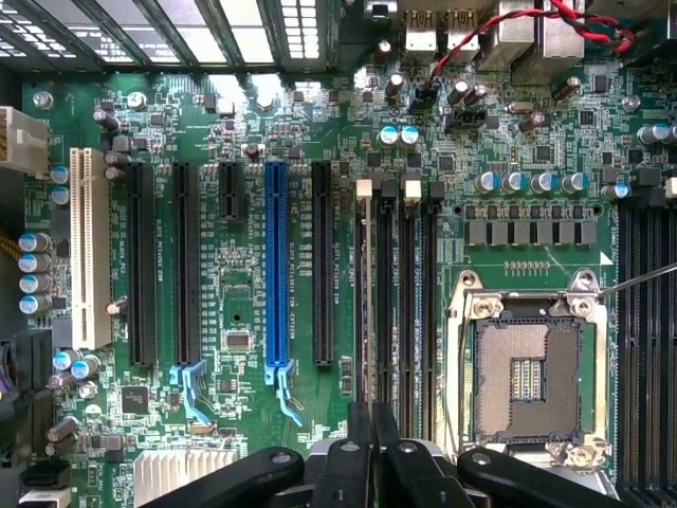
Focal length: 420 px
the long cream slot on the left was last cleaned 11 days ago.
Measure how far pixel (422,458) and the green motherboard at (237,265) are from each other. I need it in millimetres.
124 millimetres
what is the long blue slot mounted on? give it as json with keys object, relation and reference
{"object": "long blue slot", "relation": "on", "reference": "green motherboard"}
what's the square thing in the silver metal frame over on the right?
an empty cpu socket
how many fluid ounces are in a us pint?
there are 16 us fluid ounces in a us pint.
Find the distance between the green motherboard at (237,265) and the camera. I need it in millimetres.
192 millimetres
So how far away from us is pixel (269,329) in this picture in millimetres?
185 millimetres
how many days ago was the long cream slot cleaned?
it was last cleaned 11 days ago.
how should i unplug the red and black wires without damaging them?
grip the plug itself and pull gently instead of tugging on the wires.
